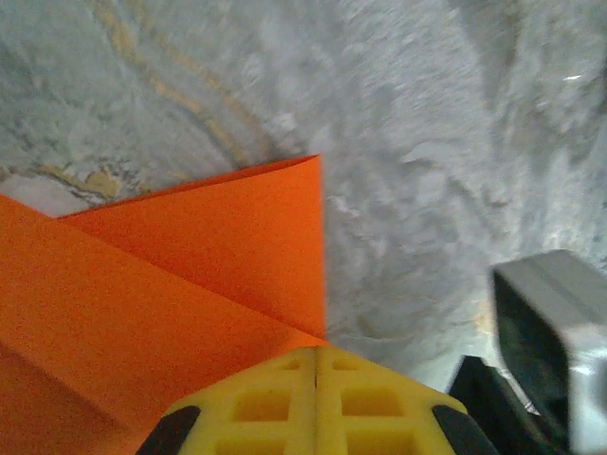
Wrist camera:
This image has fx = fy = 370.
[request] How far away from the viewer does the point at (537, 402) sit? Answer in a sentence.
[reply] The camera is 4.4 inches from the point at (537, 402).
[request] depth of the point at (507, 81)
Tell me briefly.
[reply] 7.1 inches from the camera.
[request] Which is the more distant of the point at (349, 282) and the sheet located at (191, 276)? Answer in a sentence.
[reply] The point at (349, 282) sits farther back.
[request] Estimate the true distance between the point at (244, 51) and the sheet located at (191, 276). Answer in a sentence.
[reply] It comes to 2.0 inches.
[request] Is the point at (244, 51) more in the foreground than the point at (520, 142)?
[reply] Yes
